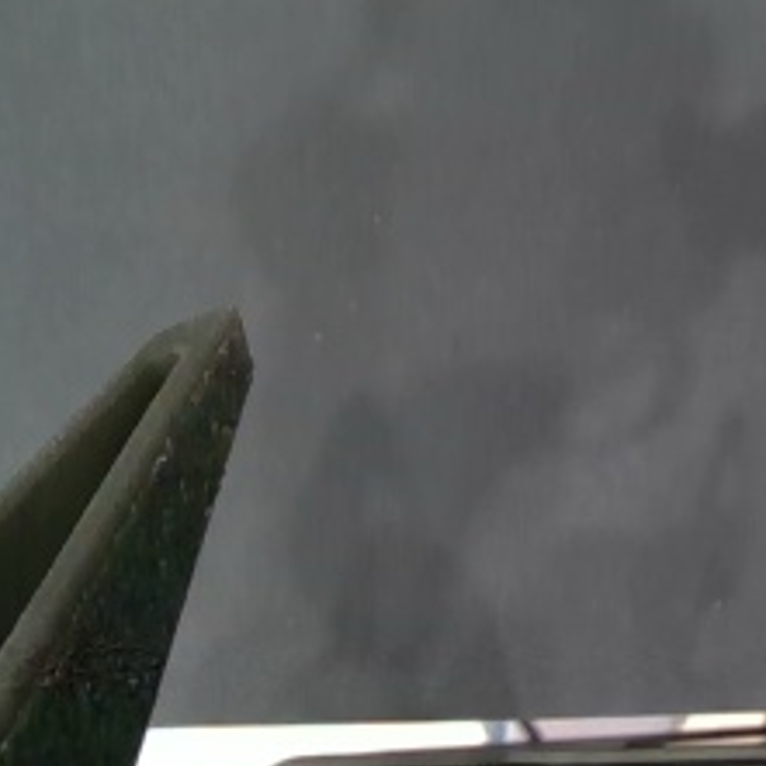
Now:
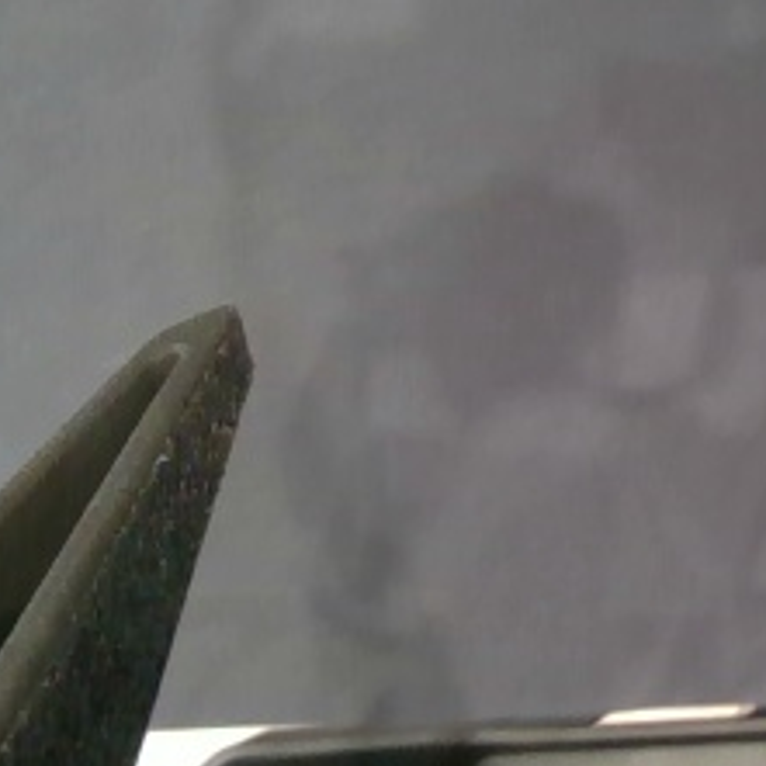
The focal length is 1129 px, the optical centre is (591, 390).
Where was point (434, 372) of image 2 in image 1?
[514, 379]
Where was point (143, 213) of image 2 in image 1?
[281, 230]
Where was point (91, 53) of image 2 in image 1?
[256, 93]
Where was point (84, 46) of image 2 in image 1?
[251, 87]
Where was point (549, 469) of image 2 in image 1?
[607, 472]
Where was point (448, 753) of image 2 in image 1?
out of view
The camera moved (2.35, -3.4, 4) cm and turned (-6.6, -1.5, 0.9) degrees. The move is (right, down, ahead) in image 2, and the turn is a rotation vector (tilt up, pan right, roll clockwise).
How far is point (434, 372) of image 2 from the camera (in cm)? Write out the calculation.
Match in image 1: (514, 379)
Lens distortion: small
Without the rotation = (514, 379) rotated by (6.6, 1.5, -0.9) degrees = (542, 249)
Disparity in y = 249 - 372 = -123 px
Pixels from centre = 249 - 390 = -141 px
Depth = (focal length * move down - pixels from centre * move ahead) / disparity = (1129 * (-3.4) - (-141) * 4) / (-123) = (-3838.6 - (-564)) / (-123) = -3274.6 / (-123) = 26.6 cm
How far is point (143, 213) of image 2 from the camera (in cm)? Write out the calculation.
Match in image 1: (281, 230)
Lens distortion: small
Without the rotation = (281, 230) rotated by (6.6, 1.5, -0.9) degrees = (302, 101)
Disparity in x = 302 - 143 = 159 px
Pixels from centre = 302 - 591 = -289 px
Depth = (focal length * move right - pixels from centre * move ahead) / disparity = (1129 * 2.35 - (-289) * 4) / 159 = (2653.15 - (-1156)) / 159 = 3809.15 / 159 = 24.0 cm
